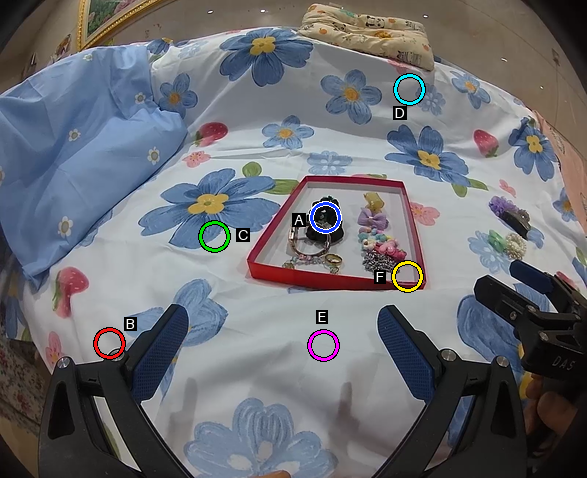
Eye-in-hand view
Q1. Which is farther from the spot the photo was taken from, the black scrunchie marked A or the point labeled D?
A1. the point labeled D

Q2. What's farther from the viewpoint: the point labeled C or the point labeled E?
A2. the point labeled C

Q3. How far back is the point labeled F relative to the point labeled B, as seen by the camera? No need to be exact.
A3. 71 millimeters

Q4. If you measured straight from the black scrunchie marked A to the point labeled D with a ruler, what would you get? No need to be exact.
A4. 558 millimeters

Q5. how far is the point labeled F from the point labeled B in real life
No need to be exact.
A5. 359 millimeters

